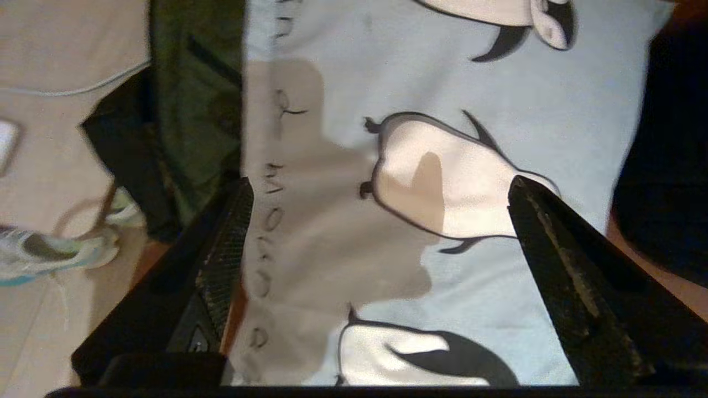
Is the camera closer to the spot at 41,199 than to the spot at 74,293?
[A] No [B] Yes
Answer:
[B] Yes
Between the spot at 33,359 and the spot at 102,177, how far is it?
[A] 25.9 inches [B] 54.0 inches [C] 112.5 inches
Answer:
[A] 25.9 inches
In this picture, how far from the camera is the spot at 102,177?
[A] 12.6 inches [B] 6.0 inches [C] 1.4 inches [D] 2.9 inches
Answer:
[A] 12.6 inches
